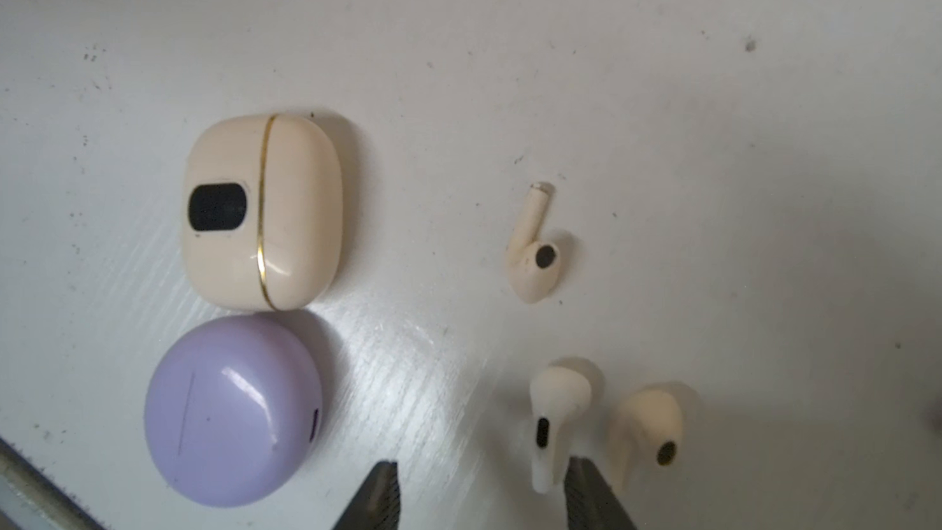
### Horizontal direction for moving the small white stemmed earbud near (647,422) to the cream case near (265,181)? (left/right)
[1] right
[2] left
[2] left

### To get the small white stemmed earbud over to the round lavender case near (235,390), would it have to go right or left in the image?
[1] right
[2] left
[2] left

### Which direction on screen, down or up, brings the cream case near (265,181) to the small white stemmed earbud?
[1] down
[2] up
[1] down

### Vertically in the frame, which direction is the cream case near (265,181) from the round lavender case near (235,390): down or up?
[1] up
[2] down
[1] up

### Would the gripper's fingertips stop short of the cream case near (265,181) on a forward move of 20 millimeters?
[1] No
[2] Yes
[2] Yes

